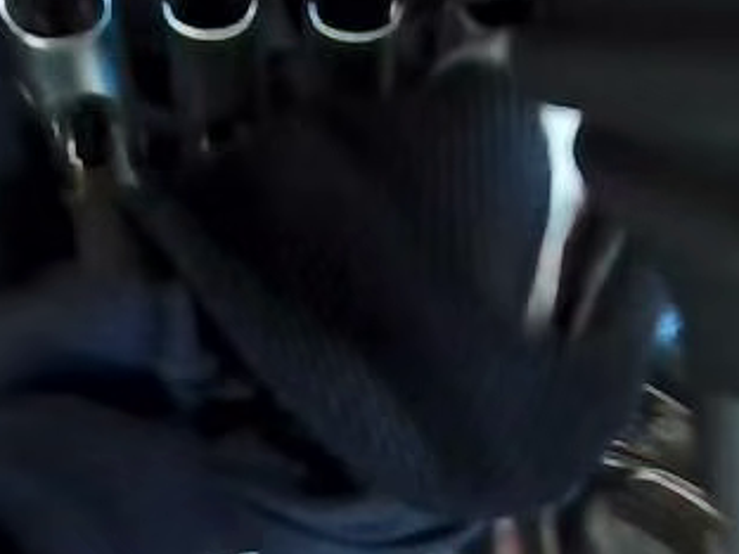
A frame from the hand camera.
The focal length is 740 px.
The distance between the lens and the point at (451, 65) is 11 centimetres.
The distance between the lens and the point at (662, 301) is 11 centimetres.
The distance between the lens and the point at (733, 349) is 9 centimetres.
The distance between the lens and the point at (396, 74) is 11 centimetres.
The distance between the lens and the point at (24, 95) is 10 centimetres.
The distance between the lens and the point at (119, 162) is 10 centimetres.
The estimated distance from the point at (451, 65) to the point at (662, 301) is 4 centimetres.
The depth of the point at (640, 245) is 9 centimetres.
